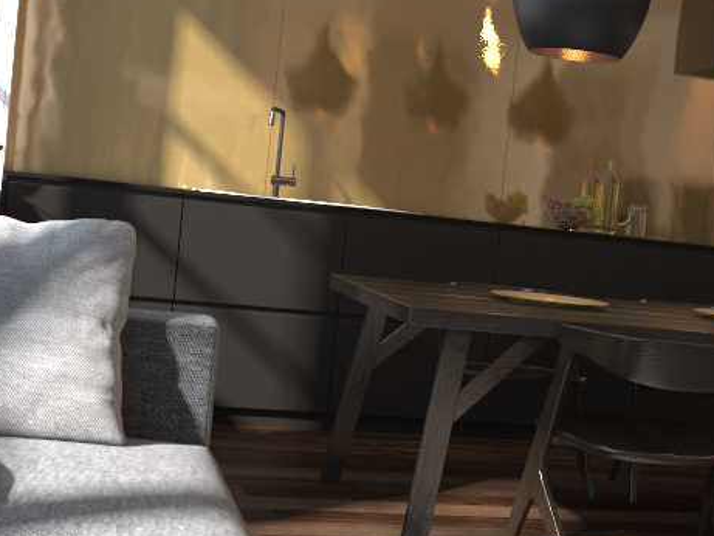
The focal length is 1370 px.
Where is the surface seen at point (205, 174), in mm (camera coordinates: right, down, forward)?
(-642, -400, 5979)

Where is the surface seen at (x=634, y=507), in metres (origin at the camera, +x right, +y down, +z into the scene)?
(0.92, 0.80, 4.50)

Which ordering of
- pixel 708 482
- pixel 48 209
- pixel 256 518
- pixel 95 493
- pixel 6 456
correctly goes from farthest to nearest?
pixel 48 209 → pixel 256 518 → pixel 708 482 → pixel 6 456 → pixel 95 493

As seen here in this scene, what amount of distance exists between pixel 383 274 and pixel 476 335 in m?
0.46

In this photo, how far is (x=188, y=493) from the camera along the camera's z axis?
2.25 meters

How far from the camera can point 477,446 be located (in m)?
5.39

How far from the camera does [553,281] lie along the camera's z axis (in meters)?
5.59

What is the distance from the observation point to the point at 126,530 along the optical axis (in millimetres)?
1965

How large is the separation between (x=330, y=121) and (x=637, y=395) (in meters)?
2.08

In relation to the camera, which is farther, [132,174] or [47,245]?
[132,174]

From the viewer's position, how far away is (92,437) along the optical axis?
253cm

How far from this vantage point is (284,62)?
19.7 ft

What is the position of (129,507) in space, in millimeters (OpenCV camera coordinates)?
(-337, 357, 2091)

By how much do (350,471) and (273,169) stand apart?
1.79 metres

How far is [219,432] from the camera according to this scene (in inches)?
204

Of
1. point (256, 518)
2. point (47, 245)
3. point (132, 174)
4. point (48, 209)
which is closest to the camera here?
point (47, 245)

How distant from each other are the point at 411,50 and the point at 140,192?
4.98 feet

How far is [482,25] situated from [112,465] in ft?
13.7

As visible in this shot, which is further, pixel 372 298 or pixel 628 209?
pixel 628 209

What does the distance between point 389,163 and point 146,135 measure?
1.05 metres

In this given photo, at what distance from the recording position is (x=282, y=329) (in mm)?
5378

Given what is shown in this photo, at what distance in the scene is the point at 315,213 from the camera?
212 inches

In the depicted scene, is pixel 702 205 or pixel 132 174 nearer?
pixel 132 174
